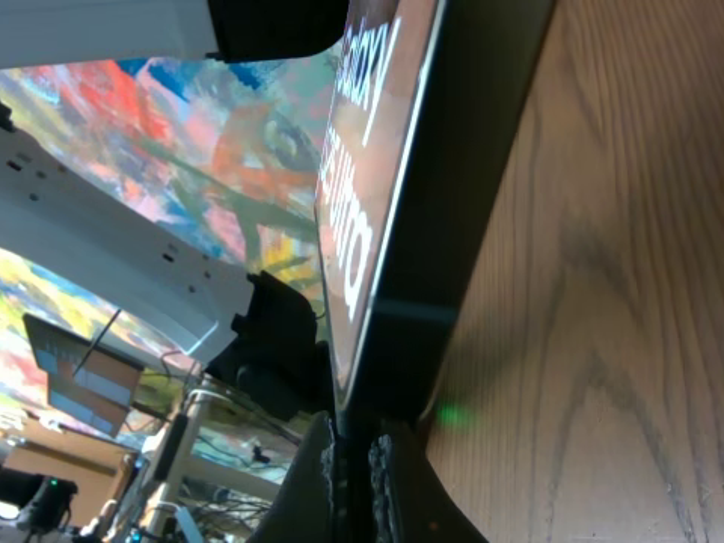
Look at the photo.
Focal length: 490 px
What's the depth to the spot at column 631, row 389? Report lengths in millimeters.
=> Approximately 242 mm.
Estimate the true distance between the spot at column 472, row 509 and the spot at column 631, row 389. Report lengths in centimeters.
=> Approximately 12.4 cm.
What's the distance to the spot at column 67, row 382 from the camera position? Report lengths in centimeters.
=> Approximately 183.4 cm.
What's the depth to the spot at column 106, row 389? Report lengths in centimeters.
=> Approximately 161.5 cm.
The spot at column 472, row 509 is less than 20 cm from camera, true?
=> No.
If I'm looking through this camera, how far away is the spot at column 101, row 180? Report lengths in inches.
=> Approximately 44.1 in.
